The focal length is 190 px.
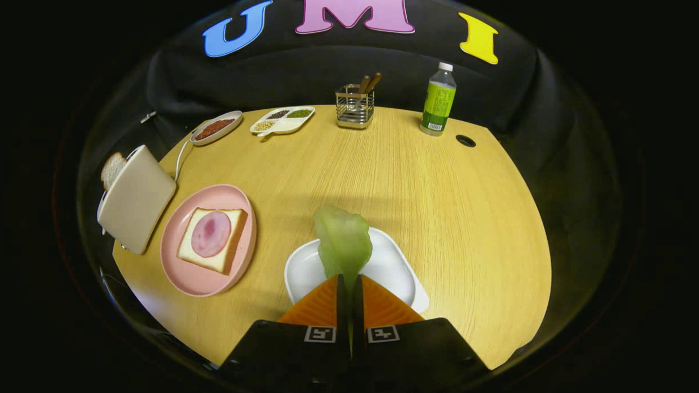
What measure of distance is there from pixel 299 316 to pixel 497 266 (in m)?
0.25

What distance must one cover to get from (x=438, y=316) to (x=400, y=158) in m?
0.30

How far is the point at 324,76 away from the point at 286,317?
65.8 cm

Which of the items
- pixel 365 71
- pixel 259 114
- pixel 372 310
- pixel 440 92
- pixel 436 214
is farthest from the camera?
pixel 259 114

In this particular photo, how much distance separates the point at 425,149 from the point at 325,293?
13.99 inches

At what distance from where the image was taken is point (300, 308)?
8.8 centimetres

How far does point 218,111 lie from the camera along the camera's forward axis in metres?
0.59

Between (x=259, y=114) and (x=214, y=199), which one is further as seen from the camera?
(x=259, y=114)

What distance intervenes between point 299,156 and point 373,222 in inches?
8.24

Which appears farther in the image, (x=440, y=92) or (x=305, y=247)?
(x=440, y=92)

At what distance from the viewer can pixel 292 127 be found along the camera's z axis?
0.41 m

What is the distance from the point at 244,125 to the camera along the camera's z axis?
1.569ft

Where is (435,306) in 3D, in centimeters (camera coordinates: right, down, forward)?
(9.5, 13.9, 15.4)

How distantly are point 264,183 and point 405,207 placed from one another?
0.766 ft

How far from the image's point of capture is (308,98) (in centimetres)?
55.4

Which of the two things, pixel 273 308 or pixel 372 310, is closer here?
pixel 372 310

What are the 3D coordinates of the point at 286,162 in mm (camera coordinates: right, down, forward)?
(-120, -75, 333)

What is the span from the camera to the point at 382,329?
0.206 feet

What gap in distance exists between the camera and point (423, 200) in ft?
0.86

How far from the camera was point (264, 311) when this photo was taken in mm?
155

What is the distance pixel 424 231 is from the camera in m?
0.23

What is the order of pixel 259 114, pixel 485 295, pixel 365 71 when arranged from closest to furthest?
1. pixel 485 295
2. pixel 365 71
3. pixel 259 114

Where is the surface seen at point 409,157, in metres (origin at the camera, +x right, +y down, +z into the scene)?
(0.115, -0.087, 0.335)
